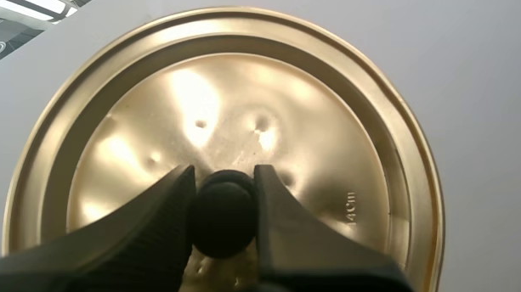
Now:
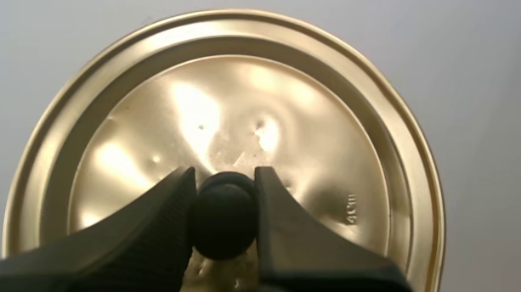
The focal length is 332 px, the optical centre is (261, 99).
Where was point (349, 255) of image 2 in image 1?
on the gripper
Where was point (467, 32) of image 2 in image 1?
out of view
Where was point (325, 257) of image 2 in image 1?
on the gripper
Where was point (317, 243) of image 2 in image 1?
on the gripper
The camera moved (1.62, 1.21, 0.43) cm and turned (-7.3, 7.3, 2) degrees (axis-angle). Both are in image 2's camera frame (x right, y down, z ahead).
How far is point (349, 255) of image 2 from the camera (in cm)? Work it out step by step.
Same point in image 1: it moves with the camera, so can't triangulate
Estimated depth ≈ 6.2 cm
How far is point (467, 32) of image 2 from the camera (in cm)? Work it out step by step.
Same point in image 1: out of view, so can't triangulate
Estimated depth ≈ 26.9 cm
